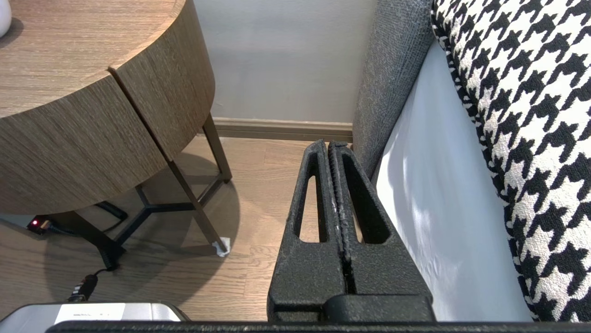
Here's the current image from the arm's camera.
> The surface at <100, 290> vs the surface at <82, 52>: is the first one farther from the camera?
yes
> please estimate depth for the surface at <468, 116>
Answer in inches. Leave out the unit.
11.2
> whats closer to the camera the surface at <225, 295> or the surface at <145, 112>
surface at <145, 112>
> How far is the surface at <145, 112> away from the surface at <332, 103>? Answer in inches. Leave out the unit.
28.2
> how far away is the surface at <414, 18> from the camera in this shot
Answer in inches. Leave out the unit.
11.6
